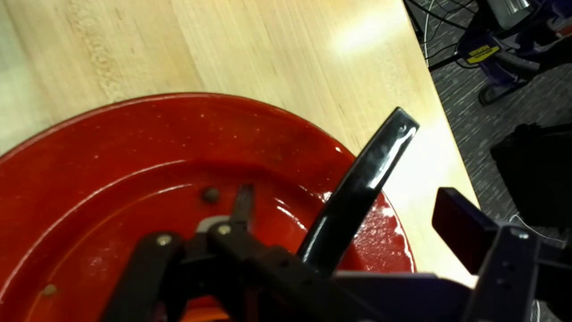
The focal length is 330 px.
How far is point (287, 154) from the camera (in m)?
0.190
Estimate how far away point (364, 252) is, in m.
0.201
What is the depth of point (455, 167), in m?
0.265
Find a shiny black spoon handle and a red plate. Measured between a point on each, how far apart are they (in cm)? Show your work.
Shiny black spoon handle: at (334, 227), depth: about 14.9 cm
Red plate: at (104, 179), depth: about 15.8 cm
Offset across the image: about 11.1 cm
Depth offset = 15.8 - 14.9 = 0.9 cm
Straight-line distance = sqrt(offset across the image^2 + depth offset^2) = sqrt(11.1^2 + 0.9^2) = 11.1 cm
